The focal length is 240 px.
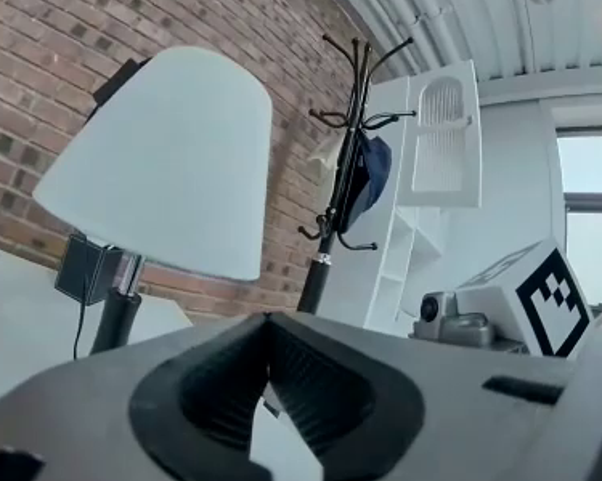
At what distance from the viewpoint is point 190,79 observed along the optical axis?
0.143 m

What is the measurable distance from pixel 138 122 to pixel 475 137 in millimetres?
980

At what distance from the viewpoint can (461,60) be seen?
5.231 feet

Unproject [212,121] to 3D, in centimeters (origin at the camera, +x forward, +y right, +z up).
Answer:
(14.8, -6.1, 8.3)

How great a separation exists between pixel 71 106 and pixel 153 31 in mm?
328

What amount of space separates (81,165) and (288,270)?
89.7cm

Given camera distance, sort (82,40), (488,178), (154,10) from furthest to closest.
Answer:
1. (488,178)
2. (154,10)
3. (82,40)

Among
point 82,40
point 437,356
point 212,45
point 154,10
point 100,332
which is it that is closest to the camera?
point 437,356

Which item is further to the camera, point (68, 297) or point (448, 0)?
point (448, 0)

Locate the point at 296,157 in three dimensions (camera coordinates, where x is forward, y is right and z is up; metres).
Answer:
(0.926, -0.014, 0.326)

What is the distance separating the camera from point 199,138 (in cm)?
14.1

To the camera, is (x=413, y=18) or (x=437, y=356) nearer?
(x=437, y=356)

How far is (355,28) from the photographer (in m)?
1.133

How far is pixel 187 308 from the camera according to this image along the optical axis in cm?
70.3

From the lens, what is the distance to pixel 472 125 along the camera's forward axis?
73.4 cm

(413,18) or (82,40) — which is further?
(413,18)

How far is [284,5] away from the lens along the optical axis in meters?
0.753

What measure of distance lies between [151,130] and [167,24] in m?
0.718

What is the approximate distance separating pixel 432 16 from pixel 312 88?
39.66 inches

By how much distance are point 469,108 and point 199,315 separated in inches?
47.14

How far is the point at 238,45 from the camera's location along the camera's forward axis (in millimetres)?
651

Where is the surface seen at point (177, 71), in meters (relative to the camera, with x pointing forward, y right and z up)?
(0.141, -0.093, 0.128)

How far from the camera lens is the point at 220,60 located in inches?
6.15
